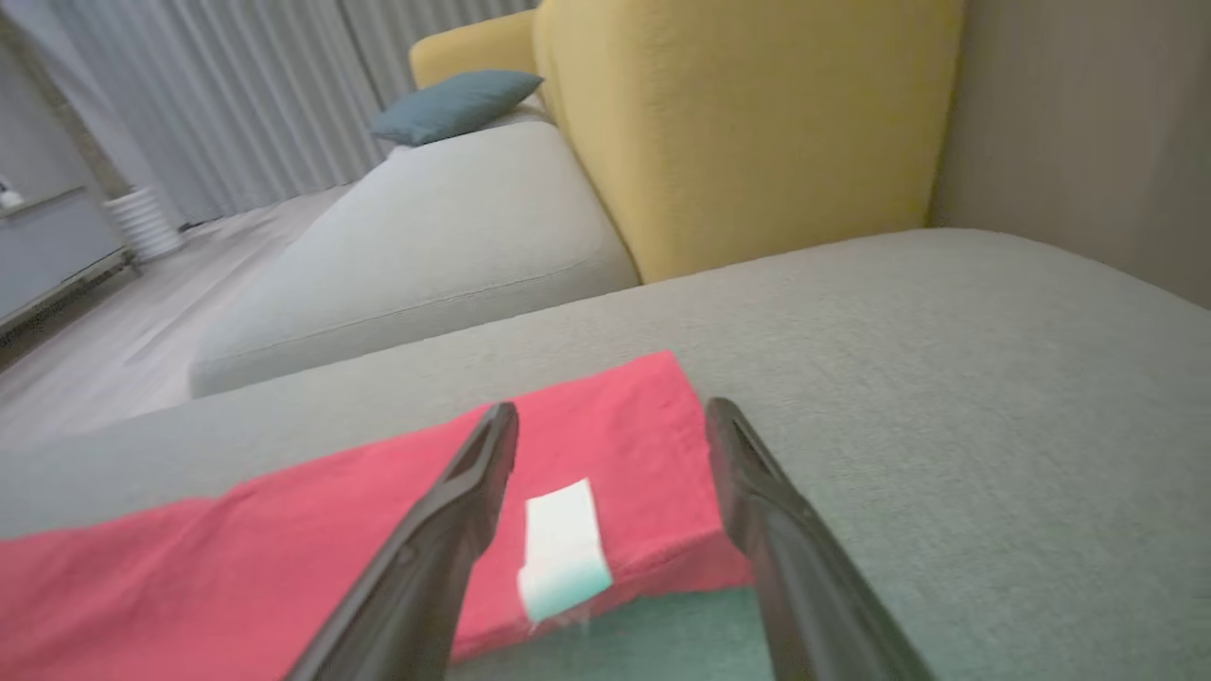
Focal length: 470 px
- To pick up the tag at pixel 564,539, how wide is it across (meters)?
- 0.026 m
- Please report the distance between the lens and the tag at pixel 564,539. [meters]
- 0.160 m
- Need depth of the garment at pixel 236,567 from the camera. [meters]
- 0.177 m
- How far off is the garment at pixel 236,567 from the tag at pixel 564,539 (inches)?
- 5.2 in
